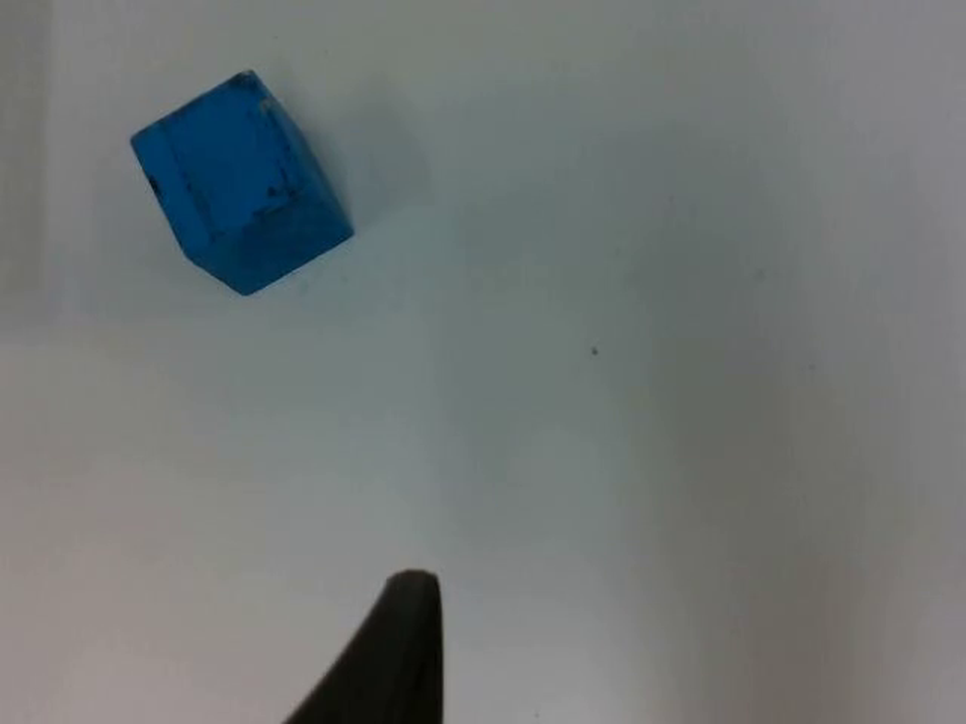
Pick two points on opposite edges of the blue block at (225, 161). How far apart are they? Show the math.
True span ≈ 6.8 cm
Edge pixels: (191, 101), (288, 273)
Apparent span = √((288 − 191)² + (273 − 101)²) = 197 px
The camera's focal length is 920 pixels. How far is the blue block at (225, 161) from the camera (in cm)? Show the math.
Distance from the camera = focal length × true span / apparent span = 920 × 6.8 / 197 = 31.8 cm
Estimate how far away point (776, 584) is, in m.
0.305
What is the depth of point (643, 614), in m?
0.310
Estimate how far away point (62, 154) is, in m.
0.375
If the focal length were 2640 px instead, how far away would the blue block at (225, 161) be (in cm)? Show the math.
Distance from the camera = focal length × true span / apparent span = 2640 × 6.8 / 197 = 91.1 cm
